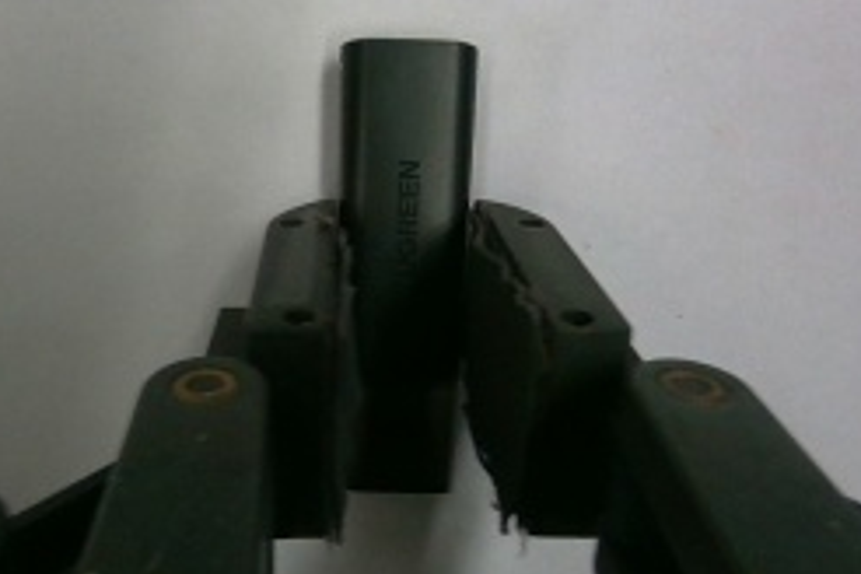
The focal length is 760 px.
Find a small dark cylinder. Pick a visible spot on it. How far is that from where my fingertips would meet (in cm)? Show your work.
Where the fingertips would meet: pixel (397, 292), depth: about 11.4 cm
Small dark cylinder: pixel (407, 75), depth: about 8.9 cm
Forward = object depth - fingertip depth = 8.9 - 11.4 = -2.5 cm
Right of the fingertips: about -0.1 cm
Down from the fingertips: about -2.7 cm
Straight-line distance = sqrt(forward^2 + right^2 + down^2) = sqrt((-2.5)^2 + (-0.1)^2 + (-2.7)^2) = 3.7 cm
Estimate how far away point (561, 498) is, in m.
0.075
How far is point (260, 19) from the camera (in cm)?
10.8
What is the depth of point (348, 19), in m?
0.109
